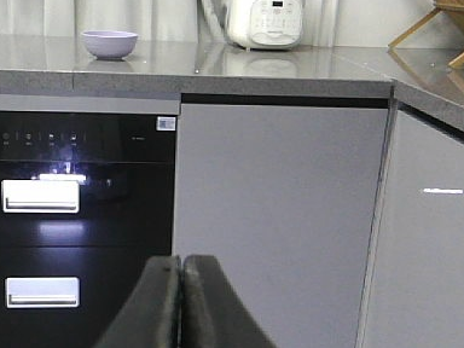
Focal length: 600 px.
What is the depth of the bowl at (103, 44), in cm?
136.5
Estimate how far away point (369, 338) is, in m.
1.444
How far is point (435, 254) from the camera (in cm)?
111.7
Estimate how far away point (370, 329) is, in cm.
143.4
